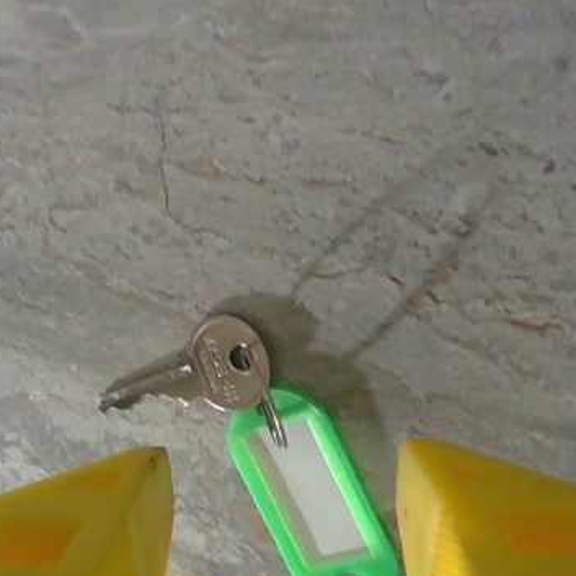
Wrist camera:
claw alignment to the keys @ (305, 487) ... right: 0.4 centimeters; down: 2.6 centimeters
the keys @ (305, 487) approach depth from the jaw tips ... 2.2 centimeters
